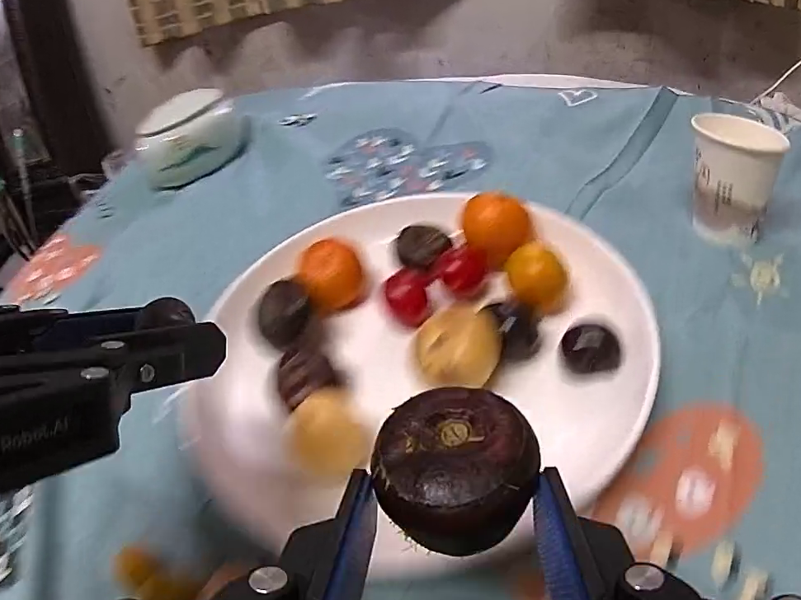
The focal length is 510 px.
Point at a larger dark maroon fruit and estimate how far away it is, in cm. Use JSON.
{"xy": [455, 480], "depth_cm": 11.0}
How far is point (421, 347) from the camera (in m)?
0.251
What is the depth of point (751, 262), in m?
0.304
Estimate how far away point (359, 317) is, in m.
0.309
